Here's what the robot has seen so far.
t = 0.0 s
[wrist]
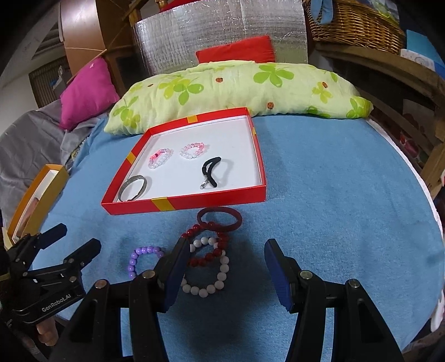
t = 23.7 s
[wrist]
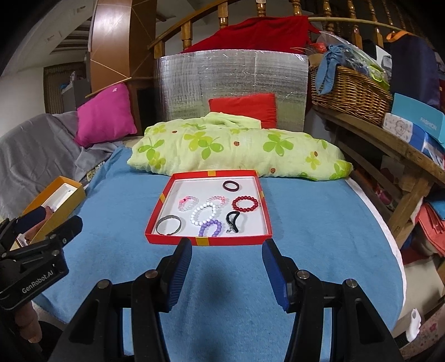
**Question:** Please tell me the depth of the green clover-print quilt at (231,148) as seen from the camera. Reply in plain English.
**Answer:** About 53.0 centimetres from the camera.

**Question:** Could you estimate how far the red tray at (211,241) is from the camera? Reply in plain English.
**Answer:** 32.7 centimetres from the camera.

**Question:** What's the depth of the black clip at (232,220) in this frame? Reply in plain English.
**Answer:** Somewhere near 39.0 centimetres.

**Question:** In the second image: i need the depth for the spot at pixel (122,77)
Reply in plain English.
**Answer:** Close to 71.3 centimetres.

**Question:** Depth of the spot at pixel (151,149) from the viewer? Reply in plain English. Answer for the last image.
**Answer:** 55.8 centimetres or so.

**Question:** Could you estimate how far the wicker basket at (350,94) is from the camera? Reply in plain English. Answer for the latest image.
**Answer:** About 48.2 centimetres from the camera.

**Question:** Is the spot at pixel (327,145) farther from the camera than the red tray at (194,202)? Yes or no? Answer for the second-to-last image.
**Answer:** yes

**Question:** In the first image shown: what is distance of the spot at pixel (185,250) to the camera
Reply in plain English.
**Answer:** Around 10.6 centimetres.

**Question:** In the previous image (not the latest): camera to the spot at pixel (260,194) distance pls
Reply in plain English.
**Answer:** Its depth is about 20.8 centimetres.

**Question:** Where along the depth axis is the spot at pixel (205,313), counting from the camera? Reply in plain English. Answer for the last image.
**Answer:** The spot at pixel (205,313) sits about 22.6 centimetres away.

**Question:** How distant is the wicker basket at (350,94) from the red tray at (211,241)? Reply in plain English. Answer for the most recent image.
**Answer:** 77.7 centimetres

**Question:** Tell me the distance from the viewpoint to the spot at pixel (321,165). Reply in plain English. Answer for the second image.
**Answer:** Looks like 51.3 centimetres.

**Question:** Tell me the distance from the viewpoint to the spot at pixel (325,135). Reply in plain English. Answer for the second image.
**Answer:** 99.2 centimetres.

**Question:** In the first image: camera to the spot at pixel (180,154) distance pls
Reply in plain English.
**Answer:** It's roughly 32.0 centimetres from the lens.

